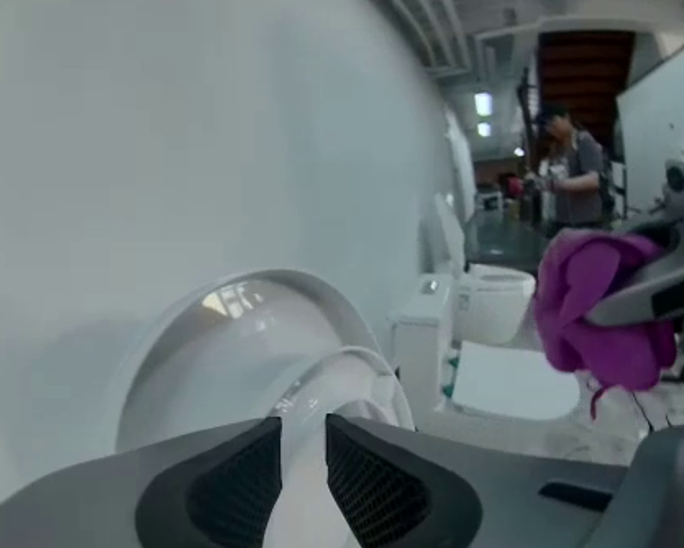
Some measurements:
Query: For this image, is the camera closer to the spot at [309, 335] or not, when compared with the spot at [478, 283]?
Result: Yes
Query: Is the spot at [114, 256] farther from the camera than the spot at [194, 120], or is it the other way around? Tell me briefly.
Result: It's the spot at [194, 120].
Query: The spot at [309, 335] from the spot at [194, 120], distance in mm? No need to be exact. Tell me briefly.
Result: roughly 524 mm
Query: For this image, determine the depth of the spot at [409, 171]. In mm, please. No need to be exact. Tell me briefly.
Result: Its depth is about 1611 mm.
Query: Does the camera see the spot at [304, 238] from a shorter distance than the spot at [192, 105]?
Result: No
